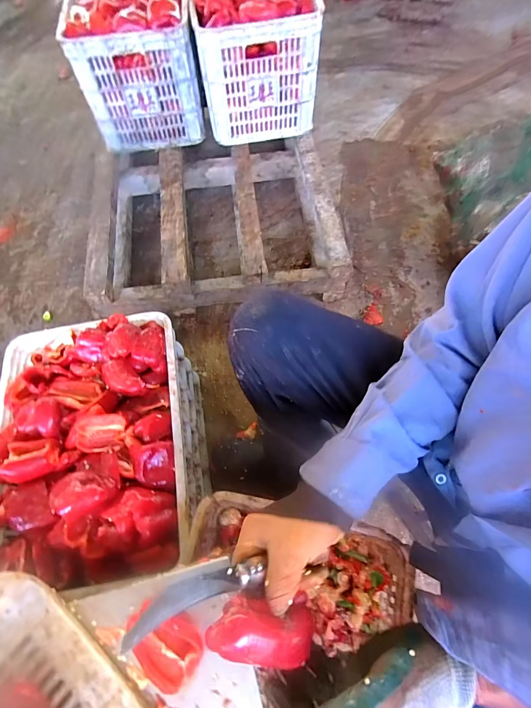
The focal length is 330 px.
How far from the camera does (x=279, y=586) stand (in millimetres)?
280

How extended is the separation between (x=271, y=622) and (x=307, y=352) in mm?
293

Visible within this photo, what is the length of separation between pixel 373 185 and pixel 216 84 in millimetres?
618

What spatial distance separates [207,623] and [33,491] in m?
0.366

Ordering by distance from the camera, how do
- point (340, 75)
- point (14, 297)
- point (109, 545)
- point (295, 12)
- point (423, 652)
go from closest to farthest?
point (423, 652) < point (109, 545) < point (295, 12) < point (14, 297) < point (340, 75)

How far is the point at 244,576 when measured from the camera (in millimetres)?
291

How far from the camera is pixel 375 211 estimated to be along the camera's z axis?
1.268 metres

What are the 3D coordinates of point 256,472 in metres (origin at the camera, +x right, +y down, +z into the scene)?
(-0.022, 0.289, 0.745)

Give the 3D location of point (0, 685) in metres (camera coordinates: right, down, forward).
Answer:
(-0.300, 0.376, 0.317)

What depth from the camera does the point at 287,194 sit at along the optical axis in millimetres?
1302

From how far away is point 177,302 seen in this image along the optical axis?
98.7 centimetres

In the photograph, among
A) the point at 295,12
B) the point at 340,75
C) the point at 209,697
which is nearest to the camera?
the point at 209,697

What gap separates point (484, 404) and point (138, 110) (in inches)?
49.80

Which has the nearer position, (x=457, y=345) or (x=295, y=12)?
(x=457, y=345)

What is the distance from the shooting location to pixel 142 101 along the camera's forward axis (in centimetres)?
110.1

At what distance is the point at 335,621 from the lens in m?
0.514

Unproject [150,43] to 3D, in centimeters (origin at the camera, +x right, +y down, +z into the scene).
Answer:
(-30.7, -80.6, 100.0)

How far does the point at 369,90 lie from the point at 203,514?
1886mm

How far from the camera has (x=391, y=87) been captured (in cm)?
165.6

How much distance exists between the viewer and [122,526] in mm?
472

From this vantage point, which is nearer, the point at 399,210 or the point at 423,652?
the point at 423,652

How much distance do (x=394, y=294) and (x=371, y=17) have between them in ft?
5.903

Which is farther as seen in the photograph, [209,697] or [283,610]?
[209,697]
